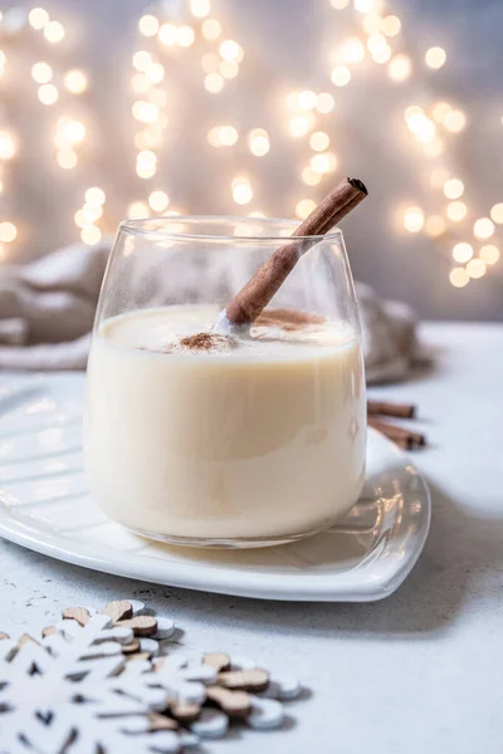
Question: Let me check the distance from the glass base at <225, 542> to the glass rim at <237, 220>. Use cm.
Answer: 10.7 cm

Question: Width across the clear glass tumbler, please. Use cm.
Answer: 8.3 cm

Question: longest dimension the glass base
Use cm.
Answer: 6.0 cm

